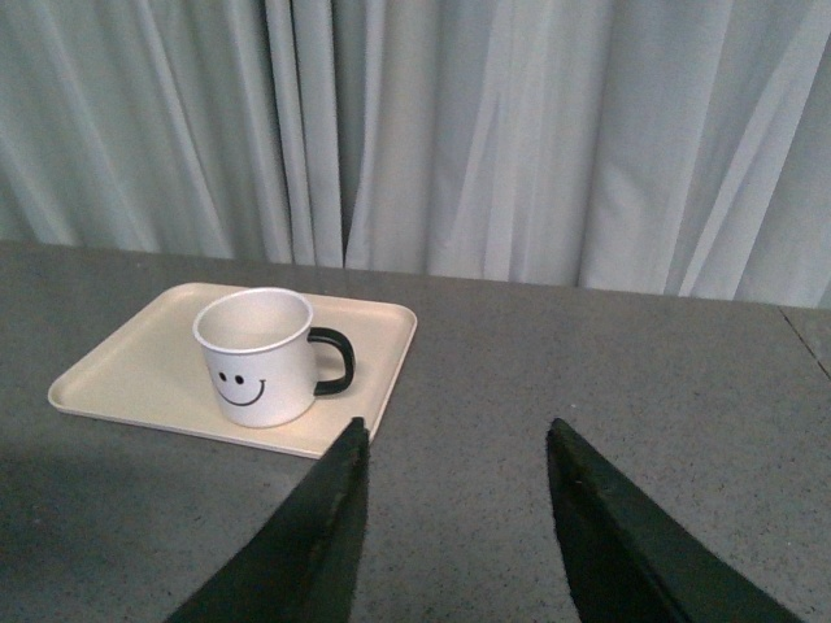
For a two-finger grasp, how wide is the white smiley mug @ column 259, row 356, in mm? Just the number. 94
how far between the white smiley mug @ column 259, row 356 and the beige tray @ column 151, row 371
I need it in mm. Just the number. 186
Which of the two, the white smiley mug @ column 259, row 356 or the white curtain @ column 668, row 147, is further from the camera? white curtain
